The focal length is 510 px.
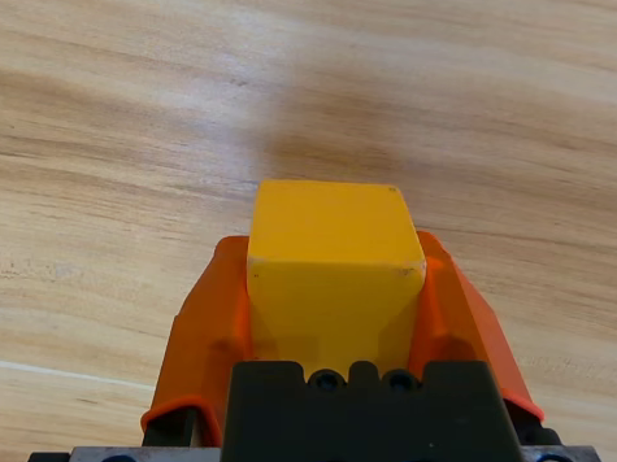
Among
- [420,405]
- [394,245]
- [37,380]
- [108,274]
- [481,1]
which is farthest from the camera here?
[37,380]

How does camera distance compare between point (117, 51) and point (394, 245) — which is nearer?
point (394, 245)

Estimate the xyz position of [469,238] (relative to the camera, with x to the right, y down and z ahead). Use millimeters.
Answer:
(61, 3, 194)

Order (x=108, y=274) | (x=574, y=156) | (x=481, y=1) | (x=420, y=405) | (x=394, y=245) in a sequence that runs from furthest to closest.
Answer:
(x=108, y=274) > (x=574, y=156) > (x=481, y=1) > (x=394, y=245) > (x=420, y=405)

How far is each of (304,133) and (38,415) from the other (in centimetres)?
18.1

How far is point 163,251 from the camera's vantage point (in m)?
0.20

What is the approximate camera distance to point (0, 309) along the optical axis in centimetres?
20.9

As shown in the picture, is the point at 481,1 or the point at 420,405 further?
the point at 481,1

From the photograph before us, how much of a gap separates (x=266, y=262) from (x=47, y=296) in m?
0.14

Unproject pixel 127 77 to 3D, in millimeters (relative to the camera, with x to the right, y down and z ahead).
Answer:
(-61, -52, 170)

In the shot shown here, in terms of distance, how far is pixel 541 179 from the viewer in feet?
0.60

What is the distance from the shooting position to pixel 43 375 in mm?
224

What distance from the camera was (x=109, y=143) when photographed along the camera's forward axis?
18.0cm

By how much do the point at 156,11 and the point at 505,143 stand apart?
12.6cm

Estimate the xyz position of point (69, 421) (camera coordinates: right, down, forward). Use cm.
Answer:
(-11.1, 8.8, 23.4)

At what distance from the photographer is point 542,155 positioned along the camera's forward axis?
0.18 metres

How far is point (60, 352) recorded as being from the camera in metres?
0.22

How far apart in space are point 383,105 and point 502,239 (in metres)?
0.07

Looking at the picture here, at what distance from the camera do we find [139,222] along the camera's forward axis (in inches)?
7.59

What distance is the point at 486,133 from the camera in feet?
0.58

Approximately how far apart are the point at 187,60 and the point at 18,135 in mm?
68

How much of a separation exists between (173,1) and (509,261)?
15.3cm

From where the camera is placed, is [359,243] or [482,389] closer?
[482,389]
